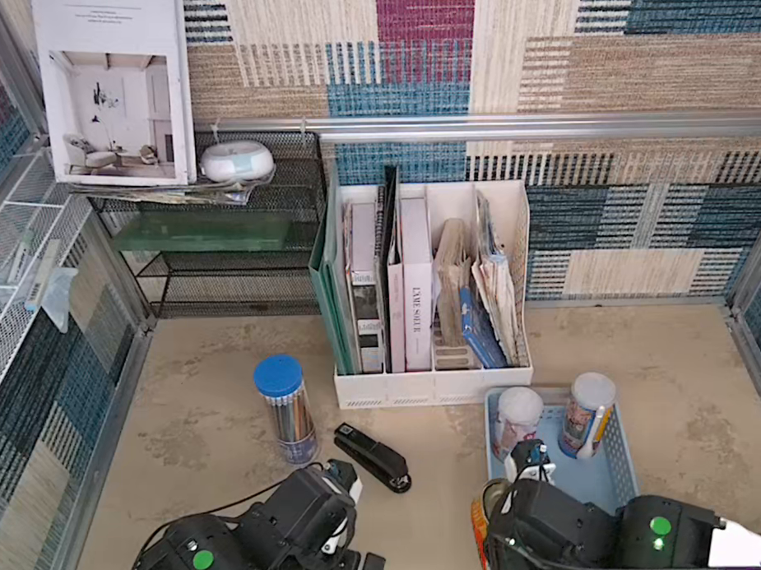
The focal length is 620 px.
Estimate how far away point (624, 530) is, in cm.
50.1
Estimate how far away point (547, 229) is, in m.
1.150
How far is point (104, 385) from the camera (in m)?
1.135
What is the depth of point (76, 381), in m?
1.048
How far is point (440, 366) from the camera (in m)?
1.139
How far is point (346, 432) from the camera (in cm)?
100.7
